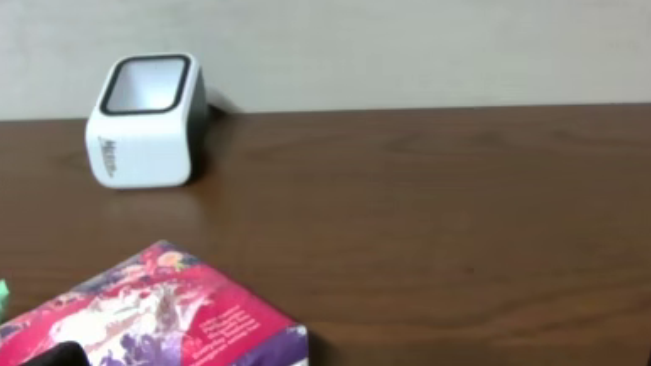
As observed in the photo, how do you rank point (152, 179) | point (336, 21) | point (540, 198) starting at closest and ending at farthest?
point (540, 198) → point (152, 179) → point (336, 21)

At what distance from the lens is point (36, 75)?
0.631 metres

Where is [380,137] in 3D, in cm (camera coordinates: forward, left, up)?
(55.2, -5.6, 4.6)

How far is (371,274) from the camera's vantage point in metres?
0.370

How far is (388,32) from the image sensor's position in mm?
565

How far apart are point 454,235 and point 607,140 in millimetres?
223

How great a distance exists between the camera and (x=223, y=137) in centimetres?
58.0

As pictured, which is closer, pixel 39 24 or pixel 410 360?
pixel 410 360

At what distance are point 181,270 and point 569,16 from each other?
45.6 centimetres

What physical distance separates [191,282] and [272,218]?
0.161 meters

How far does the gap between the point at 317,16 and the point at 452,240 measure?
289 millimetres

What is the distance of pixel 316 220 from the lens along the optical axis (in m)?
0.434

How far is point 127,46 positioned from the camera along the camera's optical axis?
0.602 m

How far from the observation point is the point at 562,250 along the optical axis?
37.4cm

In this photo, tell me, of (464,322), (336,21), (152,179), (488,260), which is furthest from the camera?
(336,21)

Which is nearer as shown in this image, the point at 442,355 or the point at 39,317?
the point at 39,317

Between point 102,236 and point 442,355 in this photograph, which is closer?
point 442,355

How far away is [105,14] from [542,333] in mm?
520

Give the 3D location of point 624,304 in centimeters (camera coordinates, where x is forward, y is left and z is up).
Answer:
(32.5, -18.6, -7.5)

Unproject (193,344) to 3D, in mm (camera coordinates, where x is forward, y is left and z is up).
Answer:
(244, 58, -72)

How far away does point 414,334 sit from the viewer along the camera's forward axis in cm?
32.0

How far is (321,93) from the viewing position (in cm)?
60.8

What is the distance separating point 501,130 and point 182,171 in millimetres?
311
